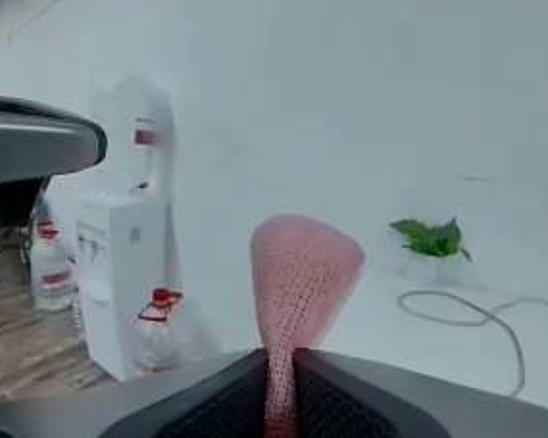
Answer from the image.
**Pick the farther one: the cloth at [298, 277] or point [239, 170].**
point [239, 170]

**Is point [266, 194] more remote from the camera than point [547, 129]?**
yes

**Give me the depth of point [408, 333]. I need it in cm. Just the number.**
52.6

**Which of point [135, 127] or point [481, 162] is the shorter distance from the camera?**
point [481, 162]

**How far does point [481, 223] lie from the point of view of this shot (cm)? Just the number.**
70.9

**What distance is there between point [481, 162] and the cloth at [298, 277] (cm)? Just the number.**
82.2

